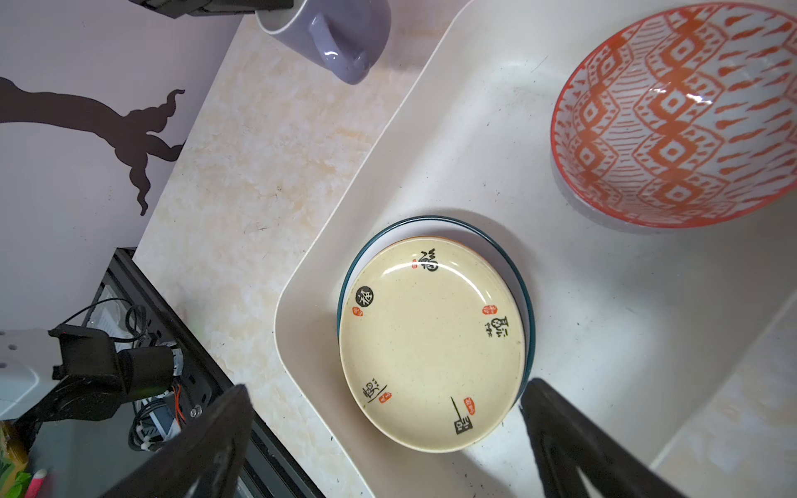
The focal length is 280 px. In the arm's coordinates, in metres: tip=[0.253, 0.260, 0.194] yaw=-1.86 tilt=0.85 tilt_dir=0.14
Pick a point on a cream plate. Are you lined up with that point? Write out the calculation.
Cream plate: pixel (431, 340)
Spot straight below the gripper: (465, 355)
Gap right in the image ≈ -0.028 m
Gap up in the image ≈ 0.010 m
Image right, in the arm's axes = (cos(yaw), sin(yaw)) = (cos(-1.86), sin(-1.86)) = (-0.285, -0.958)
Image up, in the arm's axes = (-sin(yaw), cos(yaw)) = (0.958, -0.285)
Move = gap right × image right + gap up × image up = -0.028 × (-0.285, -0.958) + 0.010 × (0.958, -0.285) = (0.018, 0.024) m
Target = tip + move = (0.253, 0.260) + (0.018, 0.024) = (0.271, 0.284) m
Length of the move = √(0.018² + 0.024²) = 0.030 m
Lined up (within 0.02 m)? 0.030 ≥ 0.02, so no
